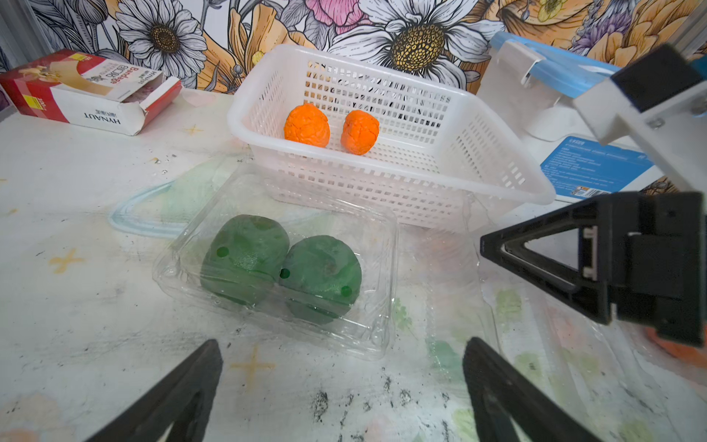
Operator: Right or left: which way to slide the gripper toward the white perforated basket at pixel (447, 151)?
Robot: Right
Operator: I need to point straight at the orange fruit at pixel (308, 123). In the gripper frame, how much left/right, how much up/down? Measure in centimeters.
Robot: Left by 5.2 cm; up by 3.8 cm
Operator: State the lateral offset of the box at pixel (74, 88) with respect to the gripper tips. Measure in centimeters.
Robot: Left by 33.6 cm
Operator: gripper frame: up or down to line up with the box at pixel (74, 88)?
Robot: Up
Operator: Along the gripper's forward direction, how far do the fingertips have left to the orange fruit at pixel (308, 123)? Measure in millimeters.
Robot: 296 mm
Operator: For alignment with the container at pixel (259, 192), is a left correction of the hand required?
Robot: Yep
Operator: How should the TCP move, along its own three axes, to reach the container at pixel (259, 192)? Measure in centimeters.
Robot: Left by 10.9 cm; down by 3.0 cm; forward by 22.8 cm
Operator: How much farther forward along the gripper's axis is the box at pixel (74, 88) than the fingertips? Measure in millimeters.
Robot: 277 mm
